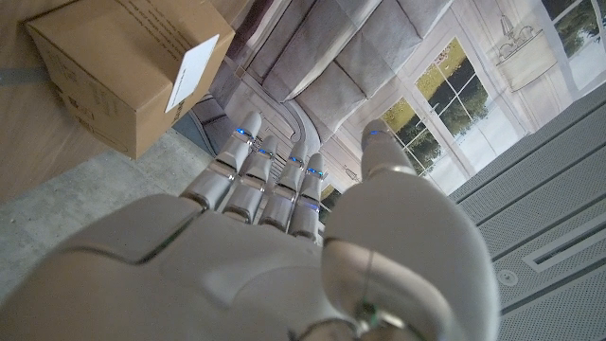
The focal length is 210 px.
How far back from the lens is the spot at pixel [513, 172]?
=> 127.5 centimetres
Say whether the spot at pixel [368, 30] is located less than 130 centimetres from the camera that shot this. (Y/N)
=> Y
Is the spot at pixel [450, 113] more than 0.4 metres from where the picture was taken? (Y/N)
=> Y
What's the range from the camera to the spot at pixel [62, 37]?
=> 15.9 centimetres
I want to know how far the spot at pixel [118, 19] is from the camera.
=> 18.3 centimetres
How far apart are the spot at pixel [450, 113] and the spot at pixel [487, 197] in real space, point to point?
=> 101.4 centimetres
